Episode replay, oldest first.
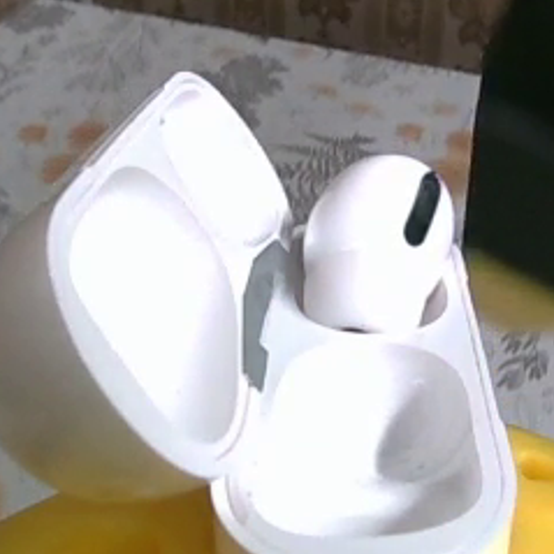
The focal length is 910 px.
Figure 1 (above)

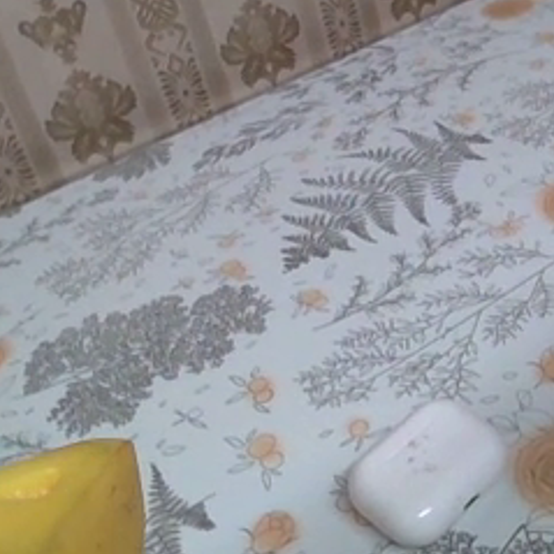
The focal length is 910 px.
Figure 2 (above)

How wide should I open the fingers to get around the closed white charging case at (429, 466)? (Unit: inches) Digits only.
1.6
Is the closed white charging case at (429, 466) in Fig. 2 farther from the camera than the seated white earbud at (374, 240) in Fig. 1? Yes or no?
yes
